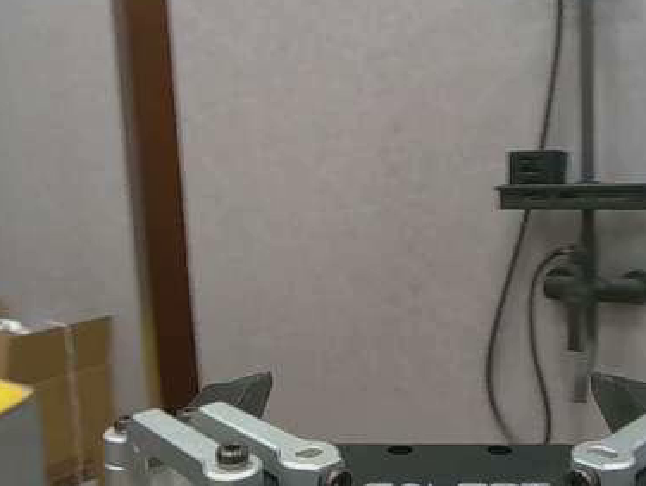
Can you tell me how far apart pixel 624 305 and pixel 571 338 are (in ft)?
0.40

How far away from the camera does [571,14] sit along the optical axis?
1.10 metres

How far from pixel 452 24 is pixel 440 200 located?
0.33 meters

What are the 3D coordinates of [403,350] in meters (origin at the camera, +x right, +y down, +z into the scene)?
(0.168, 0.220, 1.380)

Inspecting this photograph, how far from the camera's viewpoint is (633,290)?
1066mm

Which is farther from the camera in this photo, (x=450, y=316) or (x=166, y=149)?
(x=450, y=316)

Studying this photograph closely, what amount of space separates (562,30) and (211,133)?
84.9 centimetres

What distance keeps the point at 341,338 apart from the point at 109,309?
936mm

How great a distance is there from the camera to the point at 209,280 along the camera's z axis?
5.497 feet

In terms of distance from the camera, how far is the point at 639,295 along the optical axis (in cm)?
106.7

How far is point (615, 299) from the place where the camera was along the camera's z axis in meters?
1.08

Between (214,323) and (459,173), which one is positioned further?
(214,323)

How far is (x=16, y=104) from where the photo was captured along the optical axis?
81.57 inches

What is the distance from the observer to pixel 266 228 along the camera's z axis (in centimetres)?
155.8

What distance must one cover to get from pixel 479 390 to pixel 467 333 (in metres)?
0.11

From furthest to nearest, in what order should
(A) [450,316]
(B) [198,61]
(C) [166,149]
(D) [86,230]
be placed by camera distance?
(D) [86,230], (B) [198,61], (A) [450,316], (C) [166,149]

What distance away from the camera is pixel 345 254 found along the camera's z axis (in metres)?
1.44

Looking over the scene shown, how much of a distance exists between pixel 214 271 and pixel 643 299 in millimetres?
990

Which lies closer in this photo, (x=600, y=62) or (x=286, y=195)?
(x=600, y=62)

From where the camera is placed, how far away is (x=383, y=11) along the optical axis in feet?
4.32

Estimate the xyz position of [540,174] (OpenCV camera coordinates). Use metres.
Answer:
(0.351, -0.110, 1.059)

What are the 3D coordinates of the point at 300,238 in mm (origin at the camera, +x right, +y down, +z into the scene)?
(-45, -10, 1504)

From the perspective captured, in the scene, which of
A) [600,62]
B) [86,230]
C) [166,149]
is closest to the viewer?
[166,149]
